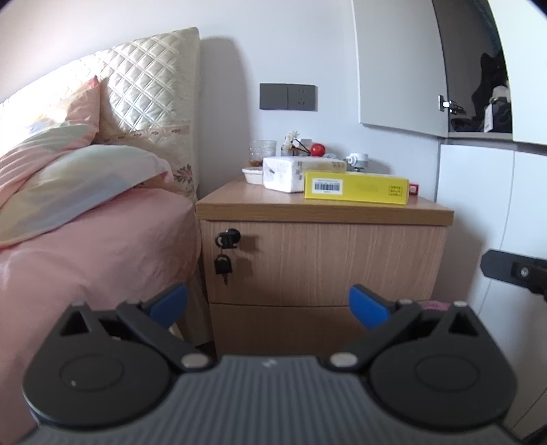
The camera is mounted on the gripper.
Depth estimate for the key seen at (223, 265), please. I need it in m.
0.362 m

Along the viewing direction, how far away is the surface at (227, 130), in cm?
74.7 cm

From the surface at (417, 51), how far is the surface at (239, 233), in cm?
88.0 cm

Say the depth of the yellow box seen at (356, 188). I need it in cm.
36.0 cm

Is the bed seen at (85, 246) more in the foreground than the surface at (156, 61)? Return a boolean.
True

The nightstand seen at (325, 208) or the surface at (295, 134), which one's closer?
The nightstand seen at (325, 208)

